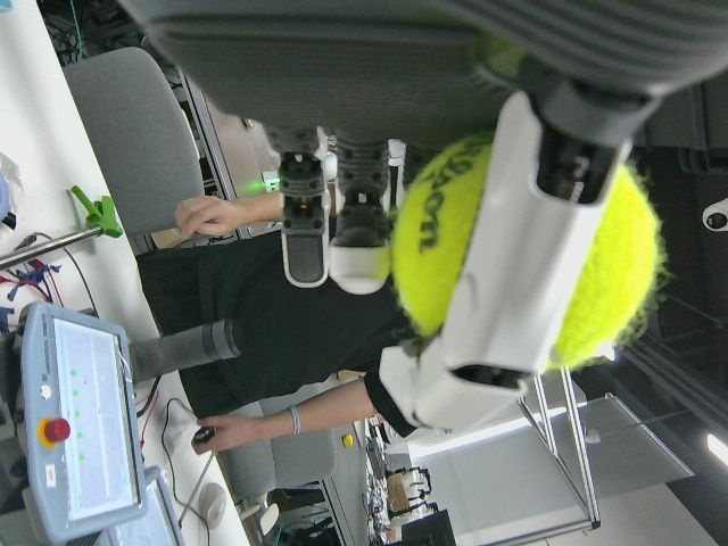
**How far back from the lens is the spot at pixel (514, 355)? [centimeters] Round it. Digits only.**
9

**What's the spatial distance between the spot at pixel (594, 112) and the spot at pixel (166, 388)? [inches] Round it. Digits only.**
41

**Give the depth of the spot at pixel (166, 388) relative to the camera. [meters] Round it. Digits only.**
1.00

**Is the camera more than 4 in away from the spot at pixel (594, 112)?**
no

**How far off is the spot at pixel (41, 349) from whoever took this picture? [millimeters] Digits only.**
616

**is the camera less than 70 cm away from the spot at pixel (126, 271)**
no

